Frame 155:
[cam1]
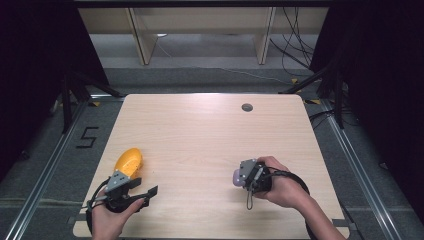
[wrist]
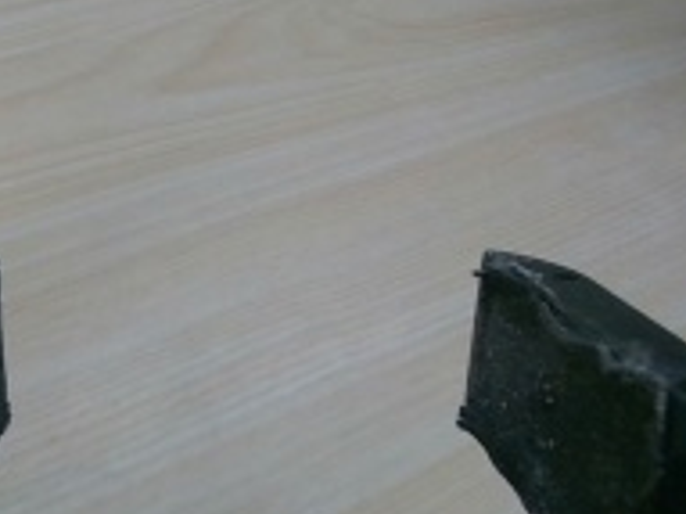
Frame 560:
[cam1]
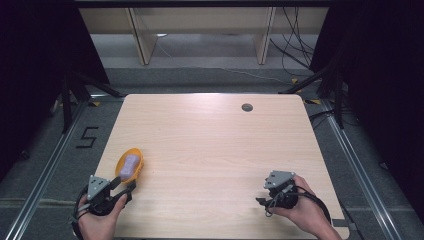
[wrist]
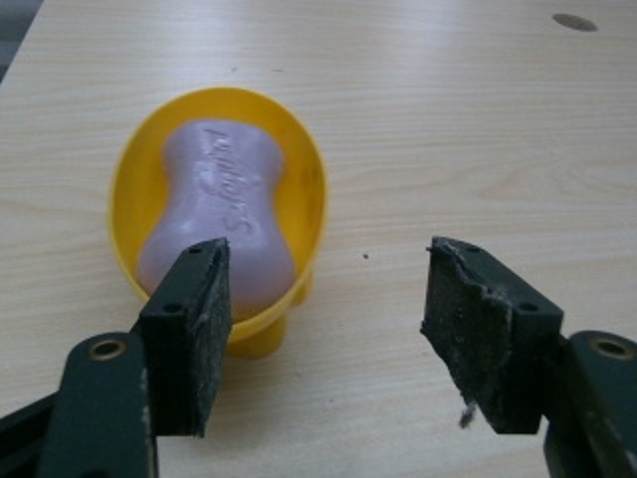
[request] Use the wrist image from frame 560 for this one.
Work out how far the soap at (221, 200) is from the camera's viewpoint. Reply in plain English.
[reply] About 14.3 cm from the camera.
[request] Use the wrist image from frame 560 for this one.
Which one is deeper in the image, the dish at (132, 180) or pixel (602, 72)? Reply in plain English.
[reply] Pixel (602, 72) is further away.
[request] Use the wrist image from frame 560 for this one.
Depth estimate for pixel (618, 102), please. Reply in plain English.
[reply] The depth is 38.2 cm.
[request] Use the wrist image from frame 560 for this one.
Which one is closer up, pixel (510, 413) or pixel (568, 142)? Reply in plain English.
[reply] pixel (510, 413)
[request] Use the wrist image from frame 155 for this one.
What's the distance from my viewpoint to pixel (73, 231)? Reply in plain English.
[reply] Somewhere near 19.4 cm.
